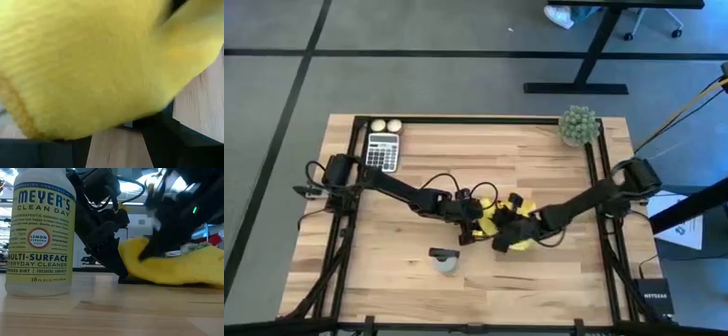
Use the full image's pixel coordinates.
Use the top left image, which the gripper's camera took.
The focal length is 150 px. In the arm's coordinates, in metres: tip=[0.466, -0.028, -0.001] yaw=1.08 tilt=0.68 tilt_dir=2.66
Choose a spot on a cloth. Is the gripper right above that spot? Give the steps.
Cloth: pixel (93, 65)
Going straight down, the gripper lands at: (116, 112)
Error right in the picture ≈ -0.014 m
Error up in the picture ≈ 0.013 m
Picture right, in the arm's axes = (cos(yaw), sin(yaw)) = (cos(1.08), sin(1.08)) = (0.471, 0.882)
Picture up, in the arm's axes = (-sin(yaw), cos(yaw)) = (-0.882, 0.471)
Move = error right × picture right + error up × picture up = -0.014 × (0.471, 0.882) + 0.013 × (-0.882, 0.471) = (-0.018, -0.006) m
Target = tip + move = (0.466, -0.028) + (-0.018, -0.006) = (0.448, -0.034) m
Length of the move = √((-0.018)² + (-0.006)²) = 0.019 m
Lined up (within 0.02 m)? 0.019 < 0.02, so yes
